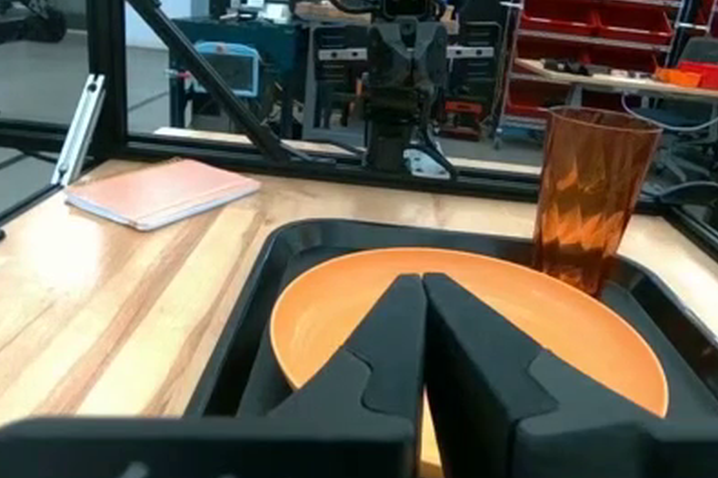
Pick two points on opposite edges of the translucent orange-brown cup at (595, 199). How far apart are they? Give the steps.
Actual size: about 7.4 cm
Edge pixels: (541, 178), (629, 212)
Apparent size = sqrt((629 - 541)^2 + (212 - 178)^2) = 94 px
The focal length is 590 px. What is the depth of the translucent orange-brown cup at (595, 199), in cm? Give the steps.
Depth = focal length * actual size / apparent size = 590 * 7.4 / 94 = 46.4 cm
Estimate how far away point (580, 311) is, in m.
0.430
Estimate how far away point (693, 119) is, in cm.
357.7
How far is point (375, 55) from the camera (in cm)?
56.9
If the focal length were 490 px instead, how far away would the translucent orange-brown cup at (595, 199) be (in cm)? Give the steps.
Depth = focal length * actual size / apparent size = 490 * 7.4 / 94 = 38.6 cm
